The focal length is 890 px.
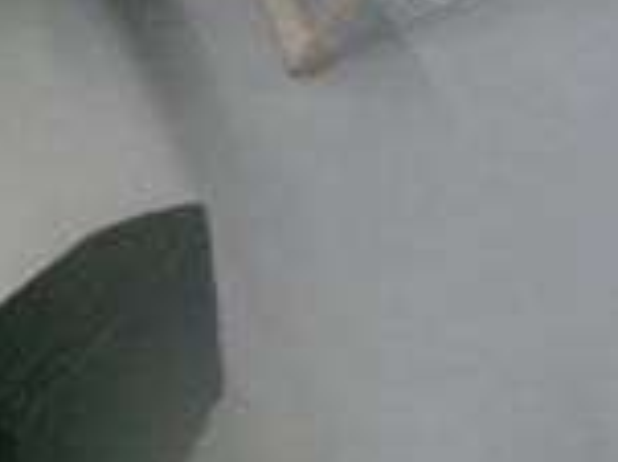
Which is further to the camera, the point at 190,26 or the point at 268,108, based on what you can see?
the point at 190,26

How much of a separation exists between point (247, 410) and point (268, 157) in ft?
0.271

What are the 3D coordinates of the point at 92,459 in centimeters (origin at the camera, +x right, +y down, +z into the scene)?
(-1.6, 1.7, 7.4)

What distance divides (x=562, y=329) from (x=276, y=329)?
8.3 cm

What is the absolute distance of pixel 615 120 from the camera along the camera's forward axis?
0.259m

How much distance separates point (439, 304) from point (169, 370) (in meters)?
0.173

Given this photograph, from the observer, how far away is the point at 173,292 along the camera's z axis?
0.285 ft

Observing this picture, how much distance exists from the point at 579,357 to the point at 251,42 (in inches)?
6.43

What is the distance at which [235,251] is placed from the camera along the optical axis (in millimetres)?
284

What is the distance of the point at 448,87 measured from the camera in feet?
0.939

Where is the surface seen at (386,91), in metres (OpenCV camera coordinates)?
(0.026, -0.046, 0.293)

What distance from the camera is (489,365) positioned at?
0.238 meters

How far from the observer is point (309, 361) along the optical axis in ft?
0.848

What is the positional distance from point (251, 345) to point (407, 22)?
0.397ft

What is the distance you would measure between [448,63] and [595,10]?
53mm

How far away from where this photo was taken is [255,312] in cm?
27.1

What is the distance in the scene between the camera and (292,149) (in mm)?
295

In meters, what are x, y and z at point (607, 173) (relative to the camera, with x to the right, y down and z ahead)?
(0.088, -0.017, 0.252)

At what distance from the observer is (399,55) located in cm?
29.9
